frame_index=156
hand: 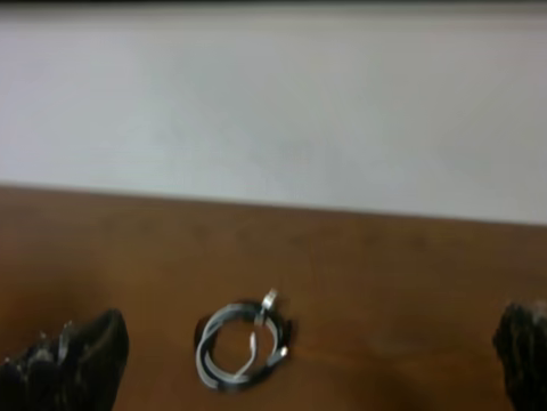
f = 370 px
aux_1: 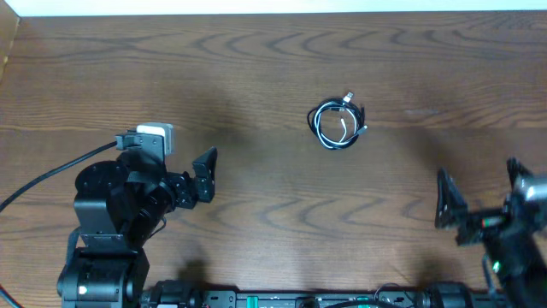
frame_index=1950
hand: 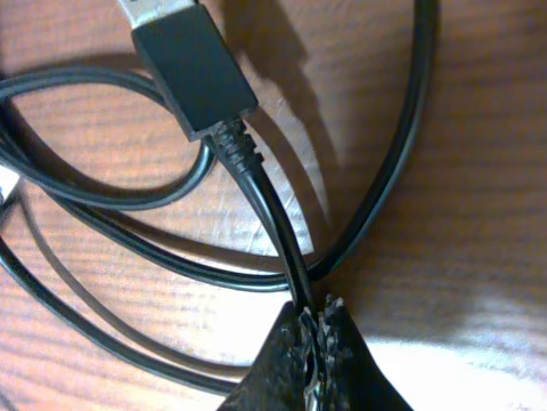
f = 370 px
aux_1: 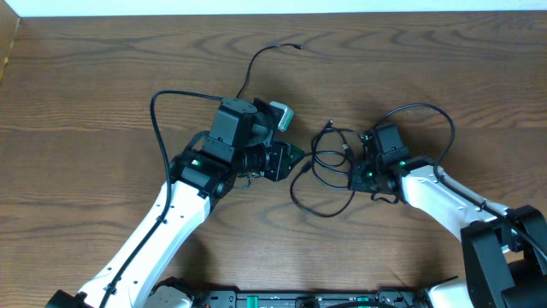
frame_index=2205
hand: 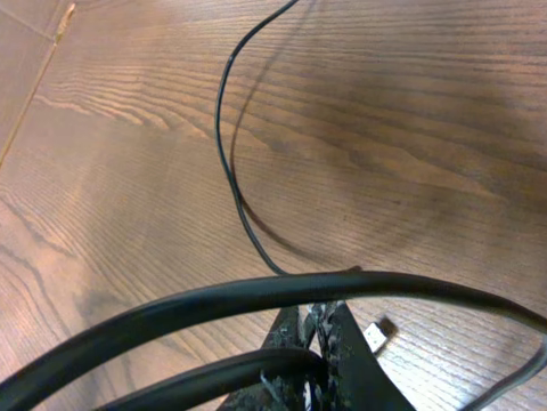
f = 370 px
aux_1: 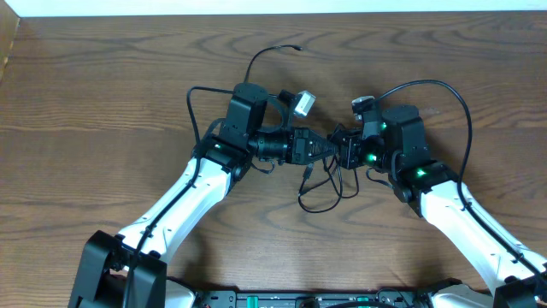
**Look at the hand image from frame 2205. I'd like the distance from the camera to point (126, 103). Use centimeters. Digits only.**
51.1

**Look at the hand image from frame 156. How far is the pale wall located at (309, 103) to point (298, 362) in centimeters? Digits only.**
42.7

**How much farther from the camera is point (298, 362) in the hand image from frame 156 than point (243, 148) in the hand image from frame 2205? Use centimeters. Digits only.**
14.8

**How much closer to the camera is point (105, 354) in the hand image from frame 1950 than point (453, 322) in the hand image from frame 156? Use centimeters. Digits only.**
37.8

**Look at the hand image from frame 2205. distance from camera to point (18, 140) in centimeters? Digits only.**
75.2

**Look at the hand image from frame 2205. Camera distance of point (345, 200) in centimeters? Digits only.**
25.9

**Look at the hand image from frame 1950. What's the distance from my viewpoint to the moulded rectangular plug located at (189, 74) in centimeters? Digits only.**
7.1

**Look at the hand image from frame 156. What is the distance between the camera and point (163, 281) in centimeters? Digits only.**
64.0

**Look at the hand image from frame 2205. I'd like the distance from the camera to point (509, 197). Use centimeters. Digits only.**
19.4

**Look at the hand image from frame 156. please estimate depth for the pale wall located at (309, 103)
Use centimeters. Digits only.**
65.8

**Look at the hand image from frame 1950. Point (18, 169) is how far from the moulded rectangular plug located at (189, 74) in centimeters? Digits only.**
7.6

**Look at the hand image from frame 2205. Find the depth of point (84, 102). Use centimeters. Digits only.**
60.1

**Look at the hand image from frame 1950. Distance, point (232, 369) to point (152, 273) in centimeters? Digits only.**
3.8

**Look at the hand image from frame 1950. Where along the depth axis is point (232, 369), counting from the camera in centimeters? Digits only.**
11.4

